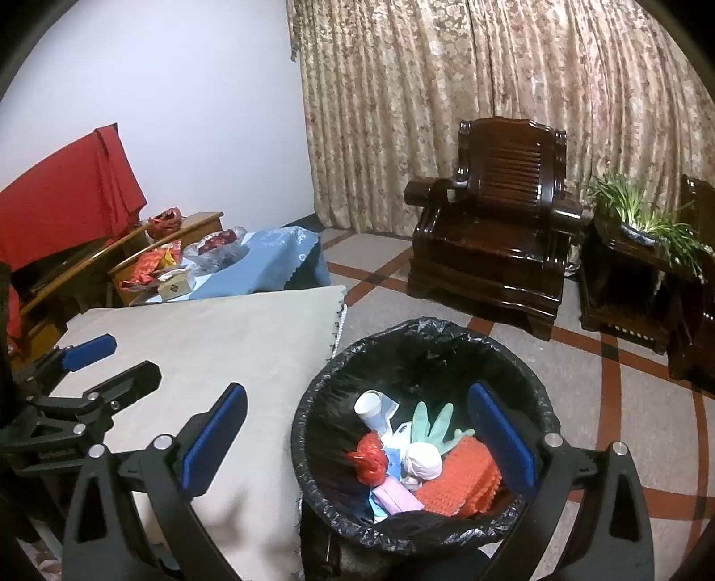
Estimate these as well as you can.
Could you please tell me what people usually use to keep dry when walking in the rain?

An umbrella or raincoat

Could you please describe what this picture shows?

Robot grippers are near a black-lined bin holding a few items, beside a cloth-covered table in a room with dark wooden furniture, a plant and patterned curtains.

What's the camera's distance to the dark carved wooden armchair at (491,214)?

roughly 1.5 metres

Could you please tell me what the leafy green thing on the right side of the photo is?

A potted plant

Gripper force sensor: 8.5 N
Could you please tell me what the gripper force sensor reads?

The gripper force sensor reads 8.5 N.

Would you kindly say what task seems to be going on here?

The robot seems to be putting items into a lined bin or taking them out.

